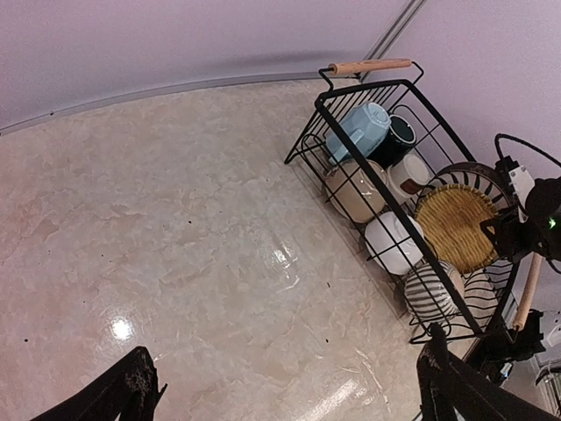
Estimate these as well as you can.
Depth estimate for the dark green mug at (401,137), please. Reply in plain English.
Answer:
Approximately 21.3 inches.
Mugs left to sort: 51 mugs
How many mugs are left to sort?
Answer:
51 mugs
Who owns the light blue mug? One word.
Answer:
Unknown
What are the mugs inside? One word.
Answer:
Basket
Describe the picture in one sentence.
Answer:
A black wire basket with wooden handles holds several mugs and a round woven item on a pale, shiny surface, with dark gripper fingers at the bottom edge.
